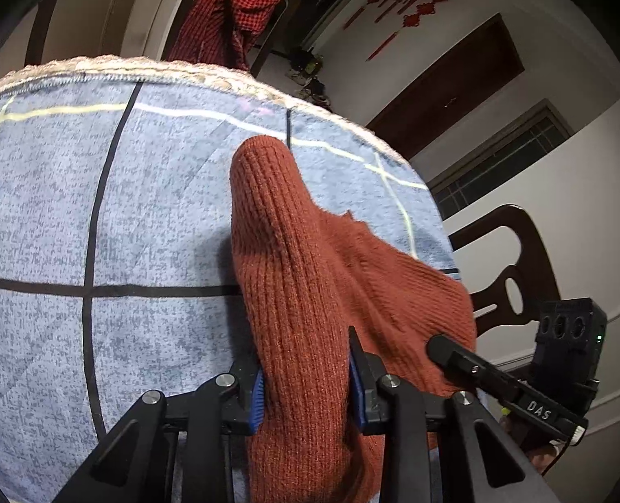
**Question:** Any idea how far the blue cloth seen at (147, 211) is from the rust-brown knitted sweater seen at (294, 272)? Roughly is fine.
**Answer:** 0.11 meters

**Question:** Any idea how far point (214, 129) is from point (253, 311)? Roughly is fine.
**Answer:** 0.17 meters

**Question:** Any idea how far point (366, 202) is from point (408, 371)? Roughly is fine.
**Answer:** 0.19 meters

